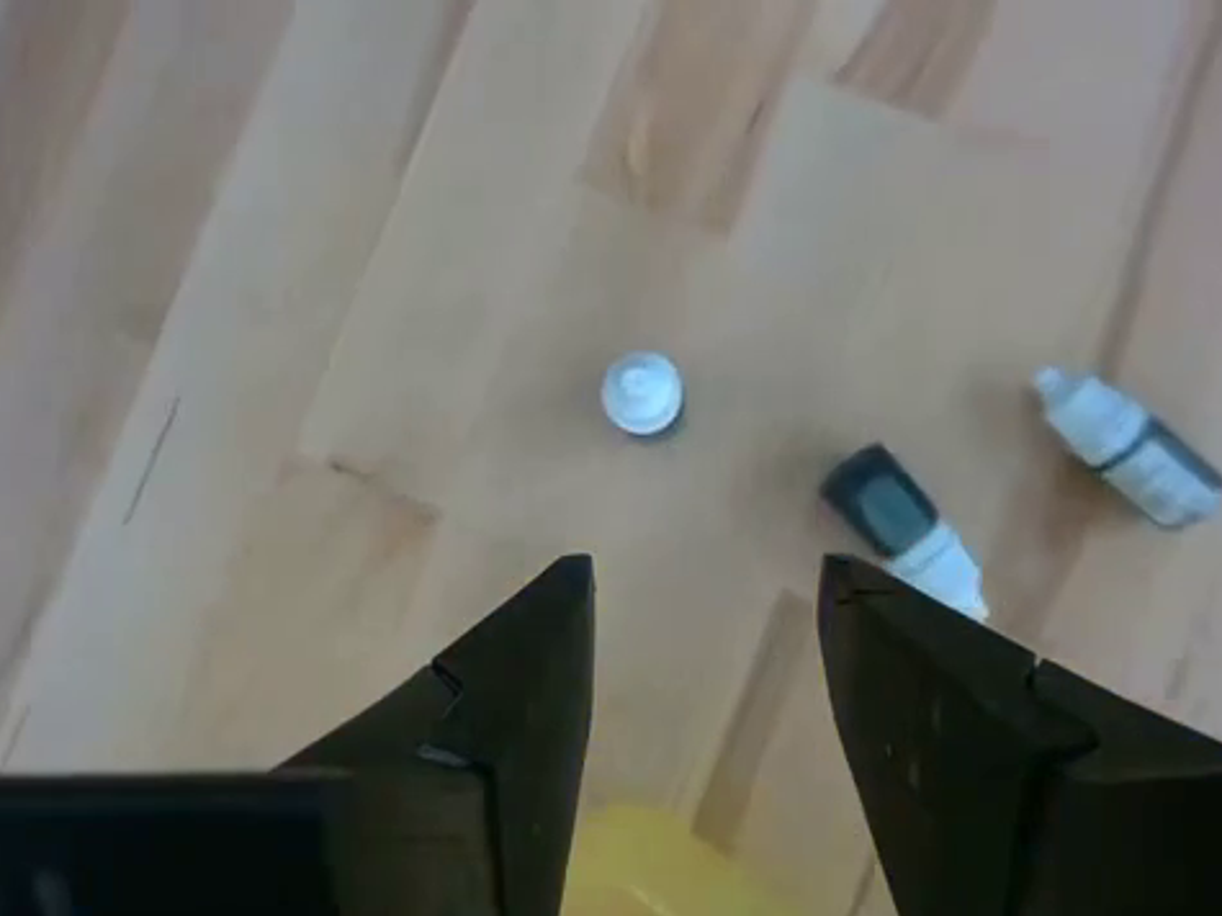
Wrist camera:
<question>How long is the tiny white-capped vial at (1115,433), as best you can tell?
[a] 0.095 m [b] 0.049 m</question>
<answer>b</answer>
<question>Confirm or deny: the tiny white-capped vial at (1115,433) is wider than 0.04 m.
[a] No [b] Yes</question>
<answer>a</answer>
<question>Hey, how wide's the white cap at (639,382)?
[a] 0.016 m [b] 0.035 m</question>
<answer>a</answer>
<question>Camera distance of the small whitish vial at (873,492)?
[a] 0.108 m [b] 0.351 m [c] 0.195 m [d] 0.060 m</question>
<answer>c</answer>
